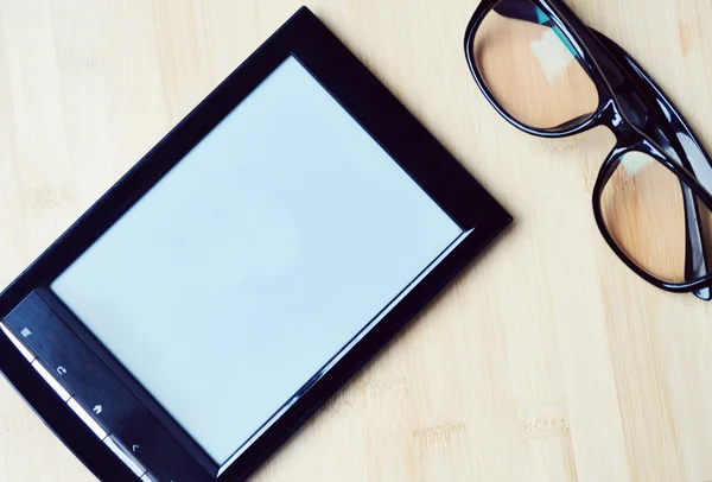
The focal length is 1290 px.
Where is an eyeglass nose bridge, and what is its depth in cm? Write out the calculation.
Location: (617, 124)
Opposite edges: (602, 106), (635, 143)
Apparent size = √((635 - 602)² + (143 - 106)²) = 50 px
True size ≈ 1.8 cm
Depth = focal length · true size / apparent size = 1290 · 1.8 / 50 = 46.4 cm
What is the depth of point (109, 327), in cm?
47.1
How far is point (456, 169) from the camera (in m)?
0.471
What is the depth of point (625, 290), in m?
0.476
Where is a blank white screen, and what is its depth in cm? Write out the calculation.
Location: (255, 261)
Opposite edges: (134, 375), (376, 144)
Apparent size = √((376 - 134)² + (375 - 144)²) = 335 px
True size ≈ 12.3 cm
Depth = focal length · true size / apparent size = 1290 · 12.3 / 335 = 47.4 cm
